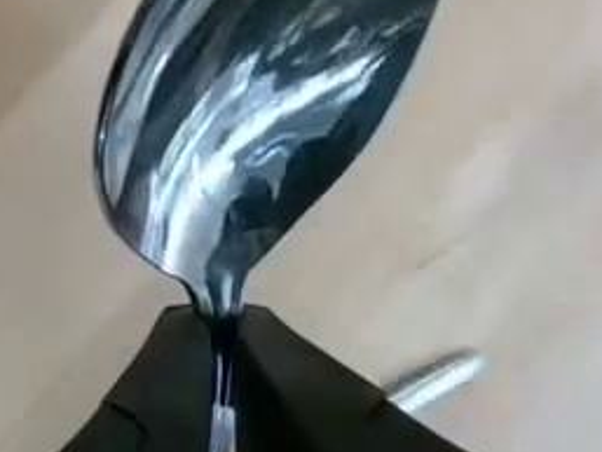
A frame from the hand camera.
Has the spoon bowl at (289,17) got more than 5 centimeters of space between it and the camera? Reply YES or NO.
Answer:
YES
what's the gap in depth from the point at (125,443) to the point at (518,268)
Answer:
16.5 centimeters
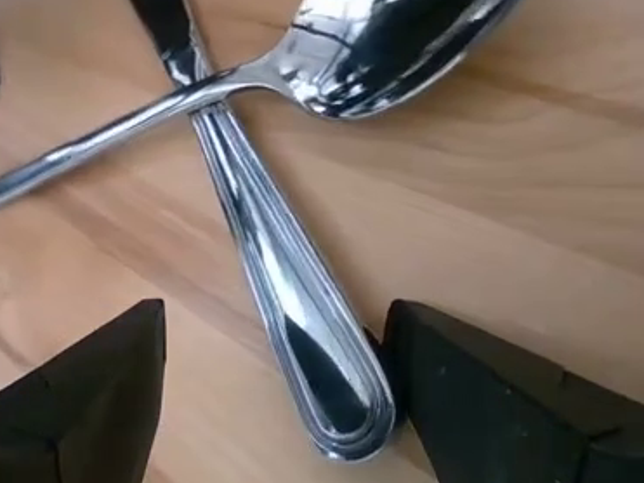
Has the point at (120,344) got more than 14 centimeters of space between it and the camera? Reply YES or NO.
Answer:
NO
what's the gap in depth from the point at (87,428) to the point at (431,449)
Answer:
3.7 centimeters
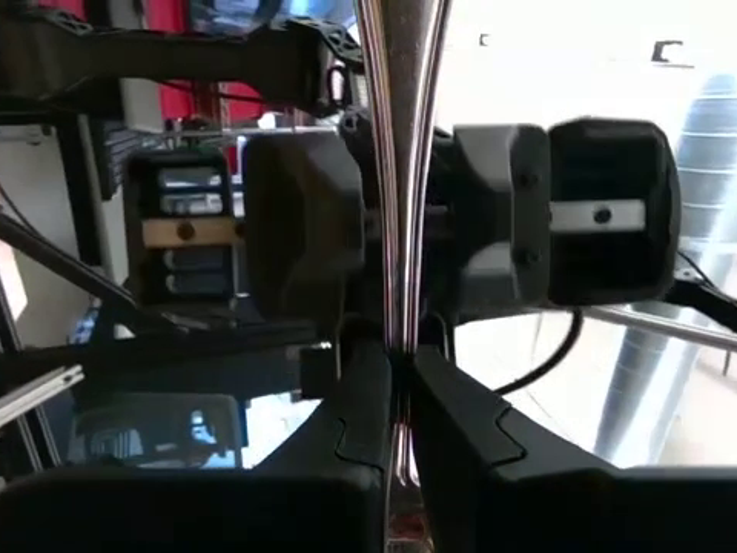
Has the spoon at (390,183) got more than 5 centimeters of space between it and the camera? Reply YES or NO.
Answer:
YES
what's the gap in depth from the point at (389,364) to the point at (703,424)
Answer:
209.2 centimeters
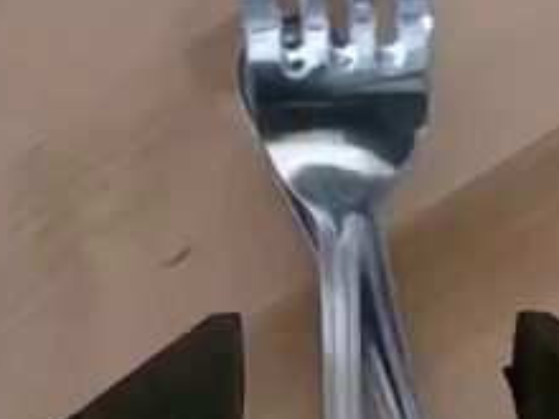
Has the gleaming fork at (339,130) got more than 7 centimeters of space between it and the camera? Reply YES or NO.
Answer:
YES
